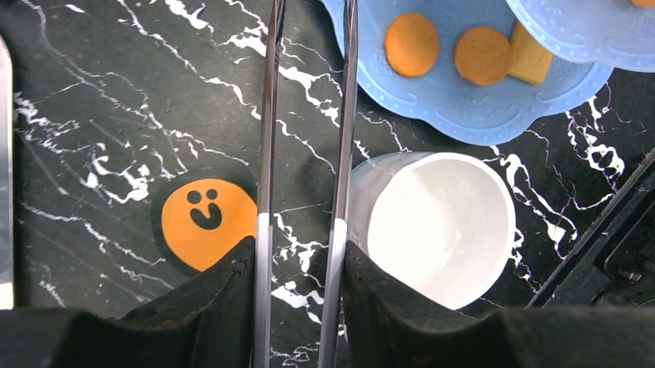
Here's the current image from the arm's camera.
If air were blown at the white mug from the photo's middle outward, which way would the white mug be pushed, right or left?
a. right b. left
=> a
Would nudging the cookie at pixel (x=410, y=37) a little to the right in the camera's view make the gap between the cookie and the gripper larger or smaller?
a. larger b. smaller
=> a
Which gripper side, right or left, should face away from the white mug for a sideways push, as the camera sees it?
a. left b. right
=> a
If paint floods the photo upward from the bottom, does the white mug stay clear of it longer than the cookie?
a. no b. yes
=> a
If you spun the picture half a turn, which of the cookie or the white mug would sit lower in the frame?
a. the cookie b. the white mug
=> a
